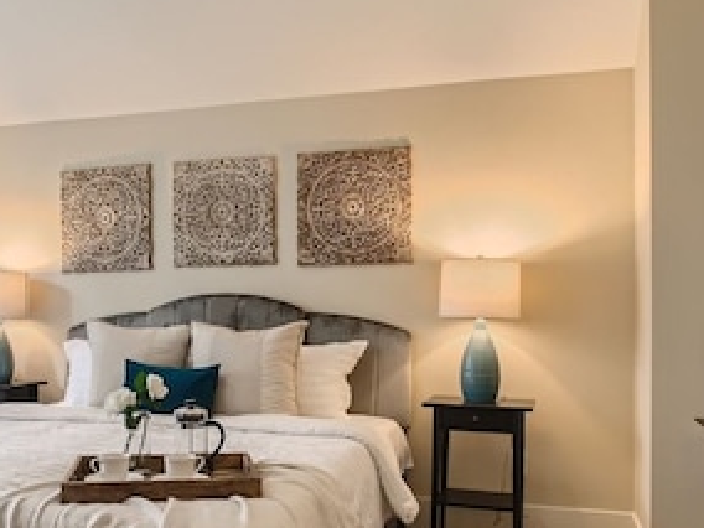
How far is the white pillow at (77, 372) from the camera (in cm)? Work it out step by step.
Edges: (78, 337), (77, 406)
Actual size ≈ 37.7 cm
Size in pixels = √((78 − 77)² + (406 − 337)²) = 69 px
Focal length ≈ 750 px
Distance = focal length × actual size ÷ size in pixels = 750 × 37.7 ÷ 69 = 409.8 cm
